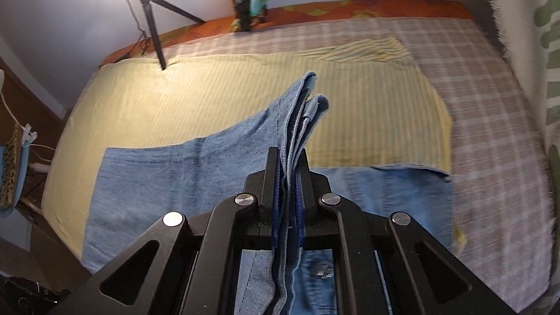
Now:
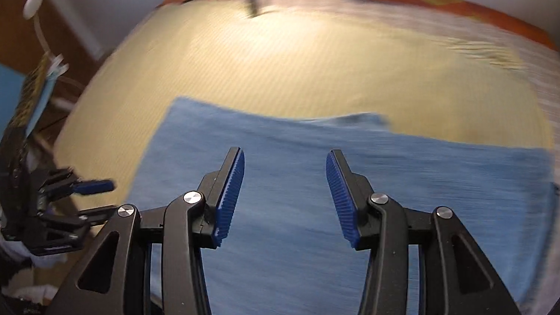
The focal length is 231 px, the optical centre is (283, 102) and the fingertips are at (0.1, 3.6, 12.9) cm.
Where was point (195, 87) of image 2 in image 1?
[128, 138]
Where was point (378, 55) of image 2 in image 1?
[250, 84]
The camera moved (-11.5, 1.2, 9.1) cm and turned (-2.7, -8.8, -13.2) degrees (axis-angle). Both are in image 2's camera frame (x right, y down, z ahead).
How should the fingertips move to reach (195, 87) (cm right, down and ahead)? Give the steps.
Match in image 1: (128, 138)
Lens distortion: too large to triangulate
Depth ≈ 32.2 cm
Right of the camera ≈ -13.0 cm
Down from the camera ≈ -2.2 cm
Offset = (right, down, depth) − fingertips = (-13.0, -2.2, 32.2) − (0.1, 3.6, 12.9) = (-13.1, -5.8, 19.3) cm
Between the fingers? no
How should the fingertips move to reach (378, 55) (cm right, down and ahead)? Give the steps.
Match in image 1: (250, 84)
Lens distortion: too large to triangulate
Depth ≈ 29.1 cm
Right of the camera ≈ 12.9 cm
Down from the camera ≈ -6.4 cm
Offset = (right, down, depth) − fingertips = (12.9, -6.4, 29.1) − (0.1, 3.6, 12.9) = (12.8, -10.0, 16.2) cm
Between the fingers? no
